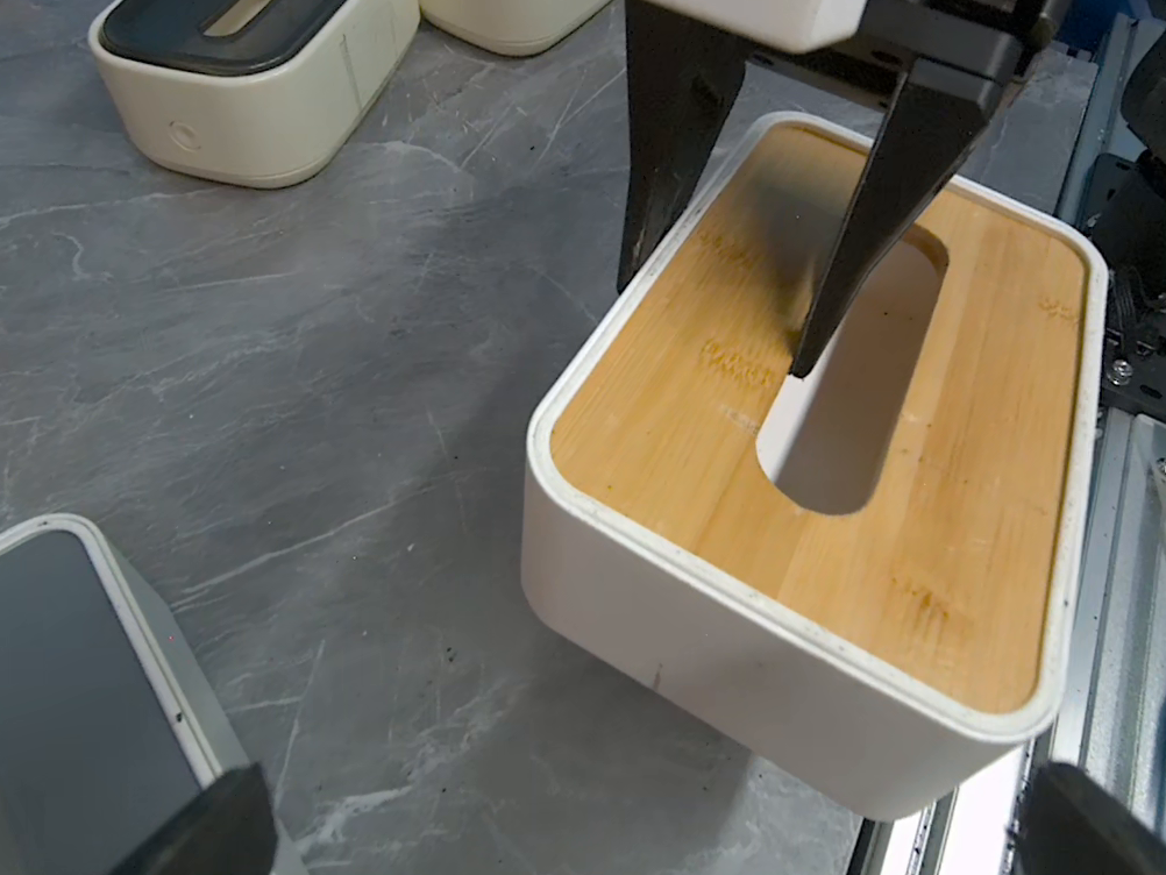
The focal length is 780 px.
Depth to the bamboo-topped tissue box, please. 0.169 m
How broad is the bamboo-topped tissue box? 0.121 m
